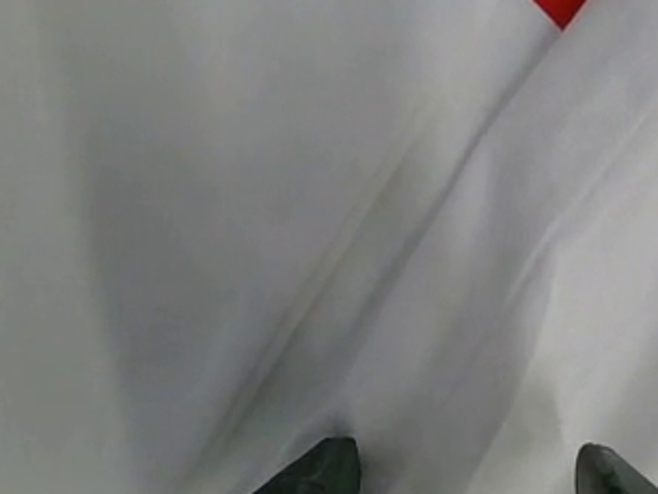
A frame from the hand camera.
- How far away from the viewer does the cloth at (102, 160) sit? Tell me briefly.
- Close to 14.1 cm.
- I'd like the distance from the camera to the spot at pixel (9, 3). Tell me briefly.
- Estimated at 13.1 cm.
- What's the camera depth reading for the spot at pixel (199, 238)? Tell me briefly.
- It's about 14.8 cm away.
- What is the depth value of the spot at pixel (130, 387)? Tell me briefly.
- About 15.2 cm.
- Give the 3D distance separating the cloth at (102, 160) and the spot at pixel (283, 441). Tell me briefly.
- Close to 5.8 cm.
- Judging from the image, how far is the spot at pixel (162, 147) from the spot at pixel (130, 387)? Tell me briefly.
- It's about 4.2 cm.
